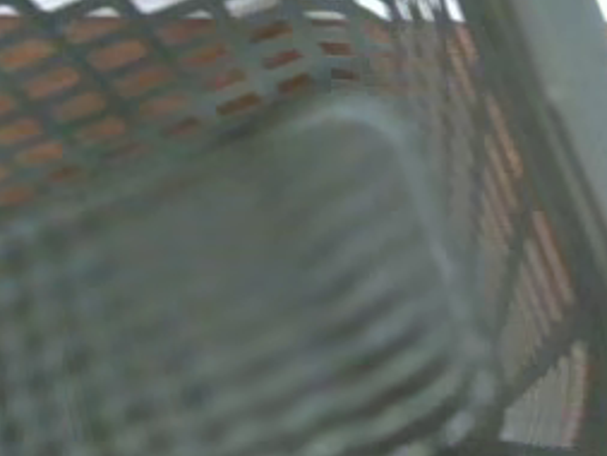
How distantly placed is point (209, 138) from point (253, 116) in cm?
2.9

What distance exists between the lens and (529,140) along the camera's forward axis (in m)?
0.179

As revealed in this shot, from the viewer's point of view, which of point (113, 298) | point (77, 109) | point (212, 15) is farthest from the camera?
point (113, 298)

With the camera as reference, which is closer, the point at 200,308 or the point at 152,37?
the point at 152,37

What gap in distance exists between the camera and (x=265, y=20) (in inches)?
15.33

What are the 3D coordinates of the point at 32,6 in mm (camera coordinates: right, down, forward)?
(-116, -96, 349)

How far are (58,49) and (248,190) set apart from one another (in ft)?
0.420

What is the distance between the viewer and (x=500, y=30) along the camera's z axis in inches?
6.86

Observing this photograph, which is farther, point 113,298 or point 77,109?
point 113,298

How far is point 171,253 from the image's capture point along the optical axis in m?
0.453

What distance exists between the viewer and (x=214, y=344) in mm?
430

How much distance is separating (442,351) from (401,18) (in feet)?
0.552

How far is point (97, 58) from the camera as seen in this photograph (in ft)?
1.269

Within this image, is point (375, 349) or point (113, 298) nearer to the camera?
point (375, 349)

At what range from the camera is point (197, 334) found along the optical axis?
1.426 feet

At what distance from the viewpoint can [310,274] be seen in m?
0.427

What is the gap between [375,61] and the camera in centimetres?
41.7

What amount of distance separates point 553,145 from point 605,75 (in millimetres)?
17

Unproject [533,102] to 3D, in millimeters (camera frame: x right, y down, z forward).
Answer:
(50, -27, 166)

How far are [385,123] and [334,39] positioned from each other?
58 millimetres

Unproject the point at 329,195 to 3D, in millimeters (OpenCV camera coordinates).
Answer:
(16, -18, 437)

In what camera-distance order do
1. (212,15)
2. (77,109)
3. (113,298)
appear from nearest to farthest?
1. (212,15)
2. (77,109)
3. (113,298)

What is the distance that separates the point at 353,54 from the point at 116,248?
0.177m
